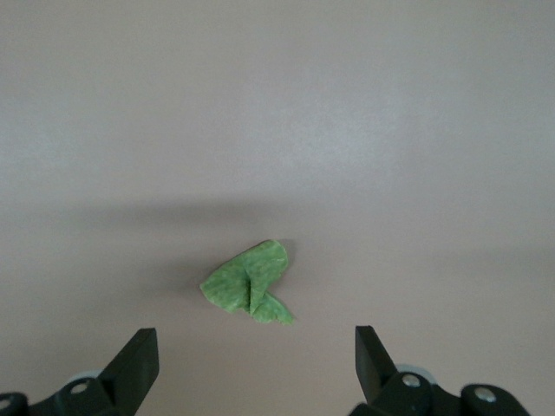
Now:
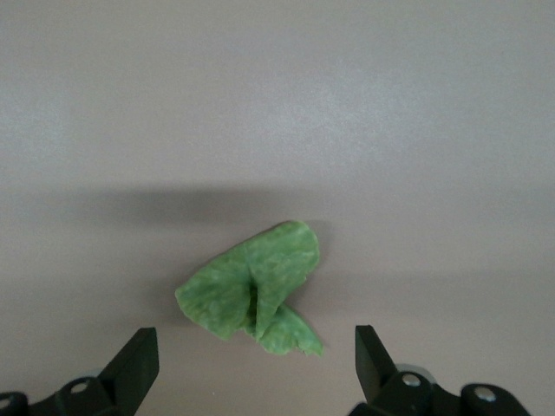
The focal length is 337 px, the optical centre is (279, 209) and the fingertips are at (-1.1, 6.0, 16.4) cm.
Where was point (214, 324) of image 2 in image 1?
[224, 304]
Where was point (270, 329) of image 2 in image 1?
[259, 308]
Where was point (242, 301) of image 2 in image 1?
[241, 290]
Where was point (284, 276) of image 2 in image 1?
[266, 273]
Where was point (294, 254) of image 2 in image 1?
[272, 260]
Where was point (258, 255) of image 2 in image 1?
[250, 261]
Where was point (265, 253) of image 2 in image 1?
[254, 260]
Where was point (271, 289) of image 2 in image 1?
[259, 282]
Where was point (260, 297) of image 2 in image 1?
[252, 287]
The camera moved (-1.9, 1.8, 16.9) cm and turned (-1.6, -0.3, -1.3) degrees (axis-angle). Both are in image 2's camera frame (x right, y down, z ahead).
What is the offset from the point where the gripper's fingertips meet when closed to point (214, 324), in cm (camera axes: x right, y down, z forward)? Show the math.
Same point in image 1: (224, 304)
Lens distortion: small
Without the rotation = (224, 304) rotated by (1.6, 0.3, 1.3) degrees = (224, 293)
Disparity in y = 293 − 324 = -31 px
Pixels from centre = 293 − 209 = 84 px
Depth = (focal length × move down − pixels from centre × move ahead) ÷ disparity = (337 × 1.8 − 84 × 16.9) ÷ (-31) = (606.6 − 1419.6) ÷ (-31) = -813 ÷ (-31) = 26.2 cm
Right of the camera = (x − centre x) × depth ÷ focal length = (214 − 279) × 26.2 ÷ 337 = -5.1 cm
Down from the camera = (y − centre y) × depth ÷ focal length = (324 − 209) × 26.2 ÷ 337 = 8.9 cm
Offset = (right, down, depth) − fingertips = (-5.1, 8.9, 26.2) − (-1.1, 6.0, 16.4) = (-4.0, 2.9, 9.8) cm
Is that point where the fingertips would close? no
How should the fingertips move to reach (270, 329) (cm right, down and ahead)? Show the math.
Same point in image 1: (259, 308)
Lens distortion: small
Without the rotation = (259, 308) rotated by (1.6, 0.3, 1.3) degrees = (259, 297)
Disparity in y = 297 − 329 = -32 px
Pixels from centre = 297 − 209 = 88 px
Depth = (focal length × move down − pixels from centre × move ahead) ÷ disparity = (337 × 1.8 − 88 × 16.9) ÷ (-32) = (606.6 − 1487.2) ÷ (-32) = -880.6 ÷ (-32) = 27.5 cm
Right of the camera = (x − centre x) × depth ÷ focal length = (270 − 279) × 27.5 ÷ 337 = -0.7 cm
Down from the camera = (y − centre y) × depth ÷ focal length = (329 − 209) × 27.5 ÷ 337 = 9.8 cm
Offset = (right, down, depth) − fingertips = (-0.7, 9.8, 27.5) − (-1.1, 6.0, 16.4) = (0.4, 3.8, 11.1) cm
Is that point where the fingertips would close? no
